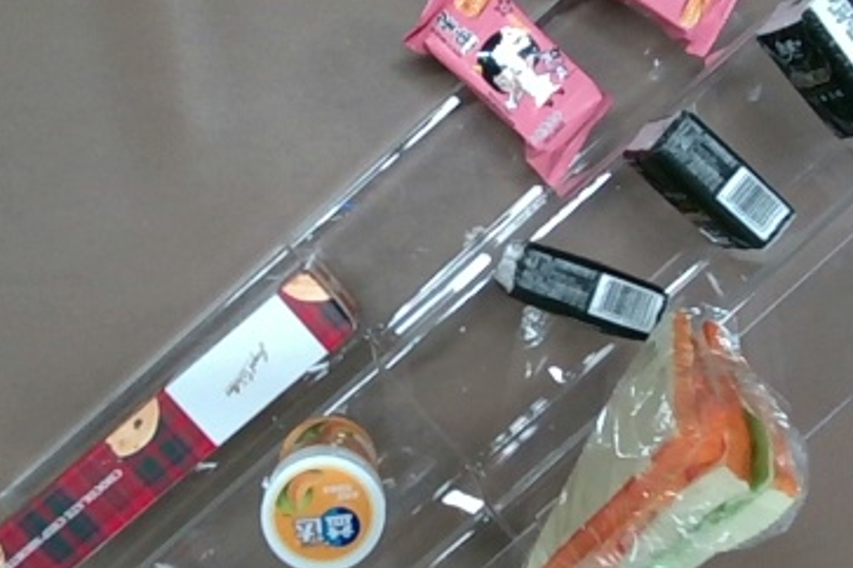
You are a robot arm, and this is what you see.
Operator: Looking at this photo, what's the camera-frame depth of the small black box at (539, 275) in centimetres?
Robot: 42.2
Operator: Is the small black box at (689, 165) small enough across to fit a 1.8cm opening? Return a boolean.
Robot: false
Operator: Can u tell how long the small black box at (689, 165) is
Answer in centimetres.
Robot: 7.8
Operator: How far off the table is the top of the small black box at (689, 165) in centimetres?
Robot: 14.4
